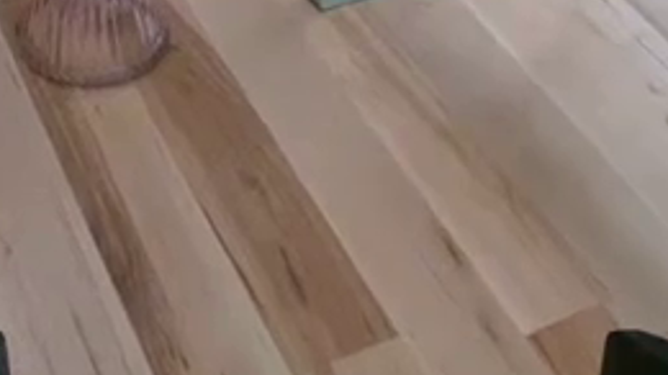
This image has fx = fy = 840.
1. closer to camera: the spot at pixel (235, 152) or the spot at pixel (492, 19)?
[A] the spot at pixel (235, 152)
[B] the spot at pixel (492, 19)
[A]
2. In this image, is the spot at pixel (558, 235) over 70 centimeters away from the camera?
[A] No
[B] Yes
[A]
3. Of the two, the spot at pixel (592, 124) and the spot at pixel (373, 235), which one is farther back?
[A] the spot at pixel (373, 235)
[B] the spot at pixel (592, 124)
[B]
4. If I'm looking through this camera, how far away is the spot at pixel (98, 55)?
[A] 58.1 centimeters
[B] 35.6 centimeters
[B]
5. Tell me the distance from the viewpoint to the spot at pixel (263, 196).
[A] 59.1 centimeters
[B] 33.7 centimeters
[B]
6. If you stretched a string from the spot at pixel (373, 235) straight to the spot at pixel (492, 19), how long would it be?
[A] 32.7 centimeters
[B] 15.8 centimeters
[B]
